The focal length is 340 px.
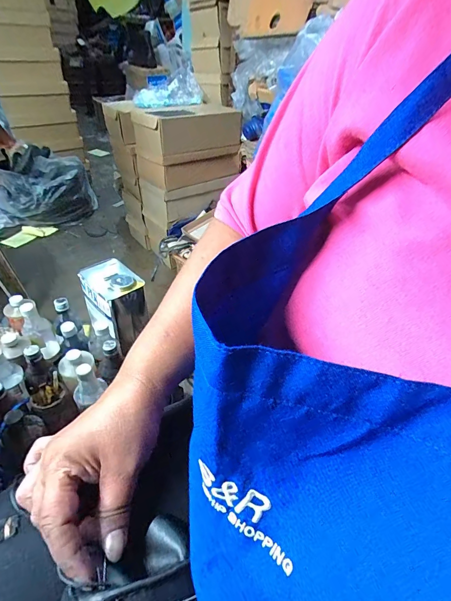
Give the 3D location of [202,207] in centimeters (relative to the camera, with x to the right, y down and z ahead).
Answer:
(-7.8, -32.1, 115.3)

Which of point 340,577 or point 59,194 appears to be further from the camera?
point 59,194

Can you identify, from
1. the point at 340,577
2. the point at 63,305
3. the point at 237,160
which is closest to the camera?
the point at 340,577

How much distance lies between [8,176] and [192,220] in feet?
2.47

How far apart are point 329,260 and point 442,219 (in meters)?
0.05

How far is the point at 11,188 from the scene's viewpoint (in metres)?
1.33

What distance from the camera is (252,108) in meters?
1.16

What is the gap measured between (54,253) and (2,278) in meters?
0.43

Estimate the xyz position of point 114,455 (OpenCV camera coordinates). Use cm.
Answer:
(-7.7, 10.7, 23.1)

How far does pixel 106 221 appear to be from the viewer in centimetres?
151.7

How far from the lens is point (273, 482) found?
153 mm

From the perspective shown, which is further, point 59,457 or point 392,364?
point 59,457

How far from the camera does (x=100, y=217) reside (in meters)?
1.53

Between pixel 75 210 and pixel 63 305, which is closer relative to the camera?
pixel 63 305

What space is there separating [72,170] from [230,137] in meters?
0.76

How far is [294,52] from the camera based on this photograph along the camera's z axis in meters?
0.72

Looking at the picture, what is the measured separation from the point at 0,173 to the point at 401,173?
59.26 inches

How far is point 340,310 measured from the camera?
15.9cm

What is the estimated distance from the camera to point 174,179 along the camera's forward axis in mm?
1042

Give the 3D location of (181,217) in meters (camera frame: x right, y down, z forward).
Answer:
(-0.147, -0.280, 1.127)

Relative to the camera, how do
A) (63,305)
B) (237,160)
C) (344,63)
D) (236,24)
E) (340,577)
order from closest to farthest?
(340,577) < (344,63) < (63,305) < (236,24) < (237,160)

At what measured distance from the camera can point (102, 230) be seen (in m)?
1.46

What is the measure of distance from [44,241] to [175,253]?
0.61 m
